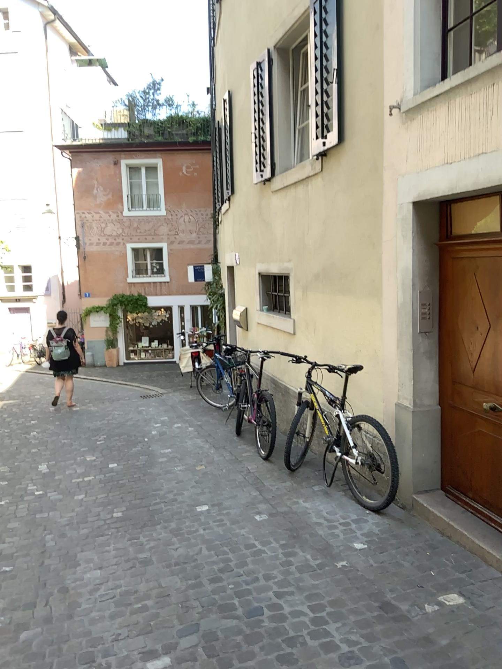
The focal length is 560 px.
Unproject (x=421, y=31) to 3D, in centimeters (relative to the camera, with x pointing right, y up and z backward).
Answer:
(107, 191, -353)

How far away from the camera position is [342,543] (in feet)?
11.3

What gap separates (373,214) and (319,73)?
1542 mm

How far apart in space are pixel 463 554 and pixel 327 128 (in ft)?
11.1

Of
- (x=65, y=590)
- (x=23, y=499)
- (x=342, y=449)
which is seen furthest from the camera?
(x=23, y=499)

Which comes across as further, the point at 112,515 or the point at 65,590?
the point at 112,515

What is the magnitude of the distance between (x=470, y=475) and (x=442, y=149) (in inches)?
78.3

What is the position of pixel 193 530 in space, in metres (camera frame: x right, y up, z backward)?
(-0.40, -1.35, -3.81)

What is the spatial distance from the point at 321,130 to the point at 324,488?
3.01 metres

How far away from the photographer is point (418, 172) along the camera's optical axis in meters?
3.42

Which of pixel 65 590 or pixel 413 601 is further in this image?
pixel 65 590

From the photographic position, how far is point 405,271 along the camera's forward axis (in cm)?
367

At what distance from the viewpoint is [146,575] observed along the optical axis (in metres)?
3.24

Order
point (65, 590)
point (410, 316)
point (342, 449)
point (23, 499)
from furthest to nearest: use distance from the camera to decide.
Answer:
1. point (23, 499)
2. point (342, 449)
3. point (410, 316)
4. point (65, 590)

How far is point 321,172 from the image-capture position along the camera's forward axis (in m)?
4.97

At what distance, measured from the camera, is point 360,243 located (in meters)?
4.30

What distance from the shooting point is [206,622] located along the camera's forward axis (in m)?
2.72

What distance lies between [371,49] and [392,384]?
2447mm

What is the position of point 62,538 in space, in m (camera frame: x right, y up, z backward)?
(-1.30, -1.41, -3.82)

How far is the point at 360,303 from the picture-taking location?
436 centimetres

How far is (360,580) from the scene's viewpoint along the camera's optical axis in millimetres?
2979

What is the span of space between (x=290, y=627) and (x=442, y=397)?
1863mm
